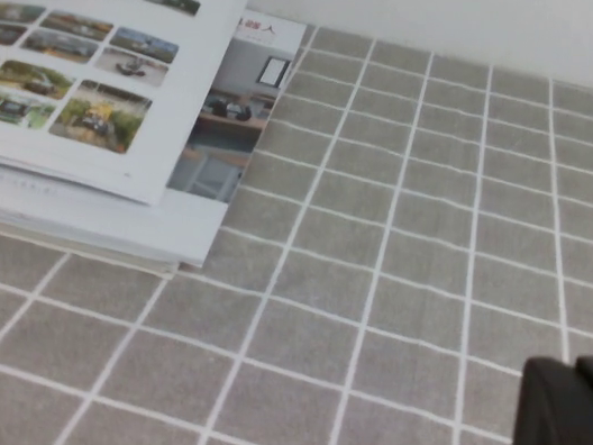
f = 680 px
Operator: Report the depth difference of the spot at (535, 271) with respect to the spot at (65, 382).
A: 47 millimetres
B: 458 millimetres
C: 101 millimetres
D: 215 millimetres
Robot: C
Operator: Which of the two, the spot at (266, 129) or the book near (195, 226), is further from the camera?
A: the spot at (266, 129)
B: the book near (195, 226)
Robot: A
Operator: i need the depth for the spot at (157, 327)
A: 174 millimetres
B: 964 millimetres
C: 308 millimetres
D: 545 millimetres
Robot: C
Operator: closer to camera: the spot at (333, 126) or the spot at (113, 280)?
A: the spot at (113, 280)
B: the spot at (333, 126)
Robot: A
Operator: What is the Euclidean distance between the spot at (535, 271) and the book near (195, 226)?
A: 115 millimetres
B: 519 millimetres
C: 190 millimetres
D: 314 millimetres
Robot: C
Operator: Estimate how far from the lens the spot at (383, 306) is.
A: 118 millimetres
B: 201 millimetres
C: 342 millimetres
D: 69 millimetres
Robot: C
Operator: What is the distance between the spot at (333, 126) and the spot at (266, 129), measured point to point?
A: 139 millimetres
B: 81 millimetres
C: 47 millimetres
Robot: C
